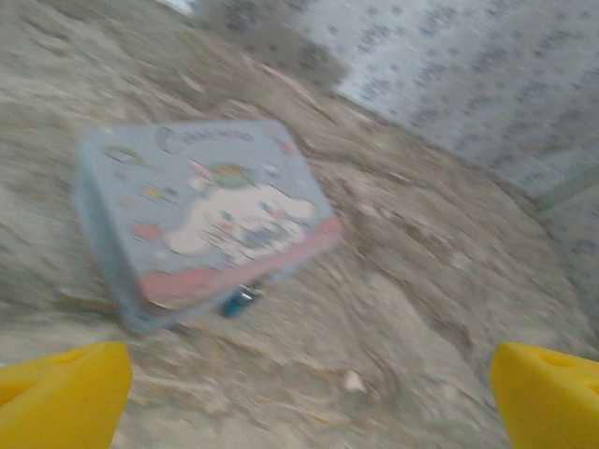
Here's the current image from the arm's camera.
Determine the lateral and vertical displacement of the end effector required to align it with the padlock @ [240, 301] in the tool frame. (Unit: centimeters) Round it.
5 cm to the left; 10 cm down
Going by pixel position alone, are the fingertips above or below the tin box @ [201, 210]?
below
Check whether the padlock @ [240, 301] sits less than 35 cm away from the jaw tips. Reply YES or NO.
YES
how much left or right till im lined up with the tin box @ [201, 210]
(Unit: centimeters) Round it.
7 cm to the left
